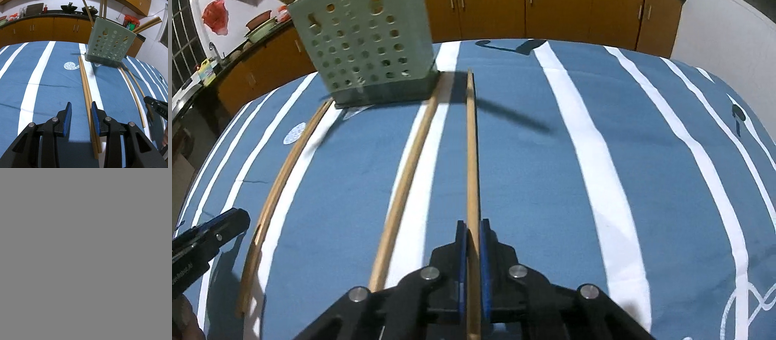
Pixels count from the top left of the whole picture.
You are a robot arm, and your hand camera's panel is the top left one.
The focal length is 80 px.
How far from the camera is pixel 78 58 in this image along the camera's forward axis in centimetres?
24.7

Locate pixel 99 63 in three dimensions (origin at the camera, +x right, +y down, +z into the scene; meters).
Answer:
(0.051, -0.070, 0.260)

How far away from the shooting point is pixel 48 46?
26.5 cm

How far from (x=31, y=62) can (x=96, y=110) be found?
213mm

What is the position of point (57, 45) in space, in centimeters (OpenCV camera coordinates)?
(-10.4, -15.5, 28.2)

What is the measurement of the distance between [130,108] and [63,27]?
4.508 feet

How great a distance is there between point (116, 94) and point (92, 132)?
0.112 m

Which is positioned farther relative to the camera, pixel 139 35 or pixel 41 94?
pixel 139 35

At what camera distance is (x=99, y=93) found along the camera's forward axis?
0.575ft

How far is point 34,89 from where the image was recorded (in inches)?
5.54

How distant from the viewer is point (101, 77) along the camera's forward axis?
0.214 m

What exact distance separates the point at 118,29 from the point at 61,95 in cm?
21.8

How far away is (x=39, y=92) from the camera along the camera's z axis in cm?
14.1

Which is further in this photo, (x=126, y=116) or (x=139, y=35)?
(x=139, y=35)

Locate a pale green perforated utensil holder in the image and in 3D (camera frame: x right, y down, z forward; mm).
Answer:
[110,42], at (77, -120, 201)

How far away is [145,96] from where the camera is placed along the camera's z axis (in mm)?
194

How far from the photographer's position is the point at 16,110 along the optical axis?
0.101 meters

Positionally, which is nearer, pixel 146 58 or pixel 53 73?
pixel 53 73
